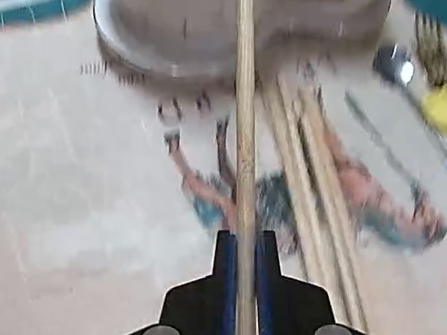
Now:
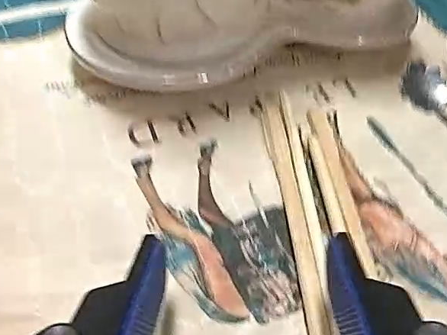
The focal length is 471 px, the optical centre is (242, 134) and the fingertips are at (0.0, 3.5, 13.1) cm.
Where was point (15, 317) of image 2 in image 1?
[91, 272]
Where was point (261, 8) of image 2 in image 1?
[266, 11]
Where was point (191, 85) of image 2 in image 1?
[210, 74]
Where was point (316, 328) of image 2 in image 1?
[310, 267]
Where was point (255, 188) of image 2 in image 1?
[261, 157]
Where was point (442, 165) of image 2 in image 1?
[402, 135]
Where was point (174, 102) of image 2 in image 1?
[192, 81]
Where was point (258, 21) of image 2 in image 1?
[263, 21]
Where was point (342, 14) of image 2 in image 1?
[331, 8]
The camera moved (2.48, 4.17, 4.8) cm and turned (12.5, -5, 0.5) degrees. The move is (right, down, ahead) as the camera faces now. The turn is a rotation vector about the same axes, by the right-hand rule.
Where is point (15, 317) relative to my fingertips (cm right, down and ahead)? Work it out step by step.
Same point in image 1: (91, 272)
Lens distortion: too large to triangulate
Depth by eye ≈ 13.0 cm
Right of the camera ≈ -7.3 cm
Down from the camera ≈ 5.8 cm
Offset = (right, down, depth) − fingertips = (-7.3, 5.8, 13.0) − (0.0, 3.5, 13.1) = (-7.3, 2.3, -0.1) cm
Between the fingers? no
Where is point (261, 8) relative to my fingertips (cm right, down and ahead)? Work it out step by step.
Same point in image 1: (266, 11)
Lens distortion: small
With the camera's turn undone = (266, 11) rotated by (-12.5, 5, -0.5) degrees = (306, 116)
Disparity in y = 116 − 8 = 108 px
Pixels from centre = 116 − 134 = -18 px
Depth = (focal length × move down − pixels from centre × move ahead) / disparity = (471 × 4.17 − (-18) × 4.8) / 108 = (1964.07 − (-86.4)) / 108 = 2050.47 / 108 = 19.0 cm
Right of the camera = (x − centre x) × depth / focal length = (261 − 242) × 19.0 / 471 = 0.8 cm
Down from the camera = (y − centre y) × depth / focal length = (8 − 134) × 19.0 / 471 = -5.1 cm
Offset = (right, down, depth) − fingertips = (0.8, -5.1, 19.0) − (0.0, 3.5, 13.1) = (0.8, -8.6, 5.9) cm
Between the fingers? no
